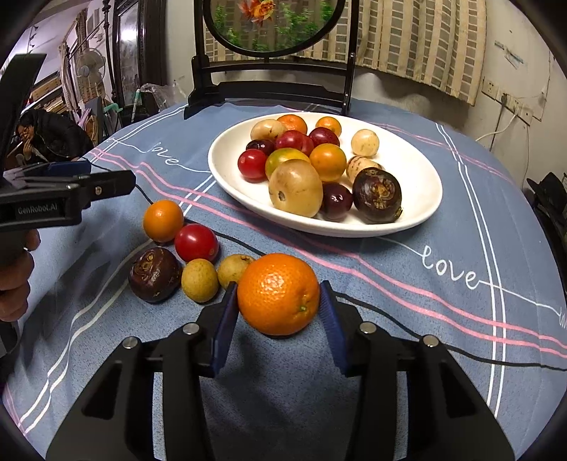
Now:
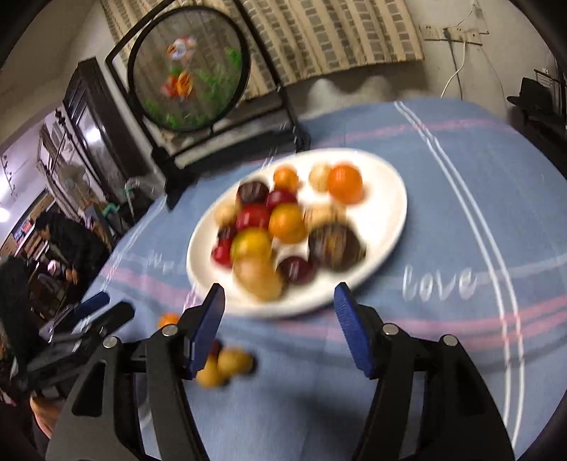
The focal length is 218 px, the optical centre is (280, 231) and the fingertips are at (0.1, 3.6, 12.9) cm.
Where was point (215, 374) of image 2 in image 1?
[211, 278]
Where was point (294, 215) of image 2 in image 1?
[340, 156]
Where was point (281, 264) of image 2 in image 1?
[324, 189]
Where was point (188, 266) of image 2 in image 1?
[210, 157]
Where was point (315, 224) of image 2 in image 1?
[367, 168]
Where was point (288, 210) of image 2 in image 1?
[336, 150]
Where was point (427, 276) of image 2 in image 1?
[442, 261]
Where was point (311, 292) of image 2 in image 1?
[343, 224]
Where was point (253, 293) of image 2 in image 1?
[290, 201]
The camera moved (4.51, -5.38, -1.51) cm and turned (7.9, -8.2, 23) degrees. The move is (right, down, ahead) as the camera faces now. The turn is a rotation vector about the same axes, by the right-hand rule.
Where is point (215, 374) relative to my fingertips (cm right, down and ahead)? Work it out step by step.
Match in image 1: (211, 278)
Lens distortion: too large to triangulate
Depth by eye ~ 14.1 cm
Right of the camera ~ -5.2 cm
Down from the camera ~ 11.3 cm
Offset = (right, down, depth) - fingertips = (-5.2, 11.3, 14.1) - (0.1, 3.6, 12.9) = (-5.3, 7.7, 1.2) cm
Between the fingers? no
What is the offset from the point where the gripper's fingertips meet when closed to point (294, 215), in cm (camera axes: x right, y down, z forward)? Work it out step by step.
Match in image 1: (340, 156)
Lens distortion: too large to triangulate
Depth by eye ~ 21.1 cm
Right of the camera = (x - centre x) * depth / focal length = (294 - 280) * 21.1 / 218 = 1.4 cm
Down from the camera = (y - centre y) * depth / focal length = (215 - 231) * 21.1 / 218 = -1.5 cm
Offset = (right, down, depth) - fingertips = (1.4, -1.5, 21.1) - (0.1, 3.6, 12.9) = (1.3, -5.1, 8.2) cm
Between the fingers? no
